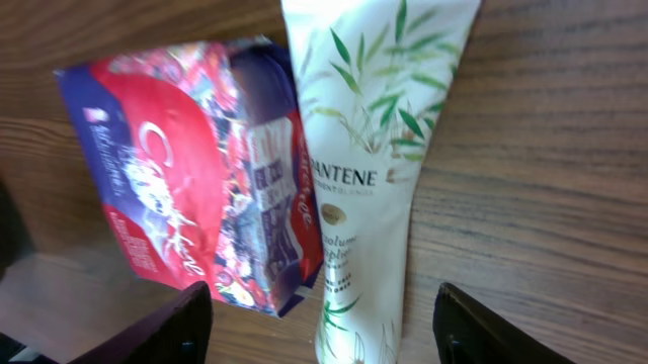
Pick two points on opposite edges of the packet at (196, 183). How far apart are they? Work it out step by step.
Actual size ~ 12.4 cm
Opposite edges: (168, 47), (221, 300)
Size in the image = sqrt((221 - 168)**2 + (300 - 47)**2) = 258 px
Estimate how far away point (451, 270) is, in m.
0.18
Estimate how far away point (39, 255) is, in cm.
39.0
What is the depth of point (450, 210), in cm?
16.3
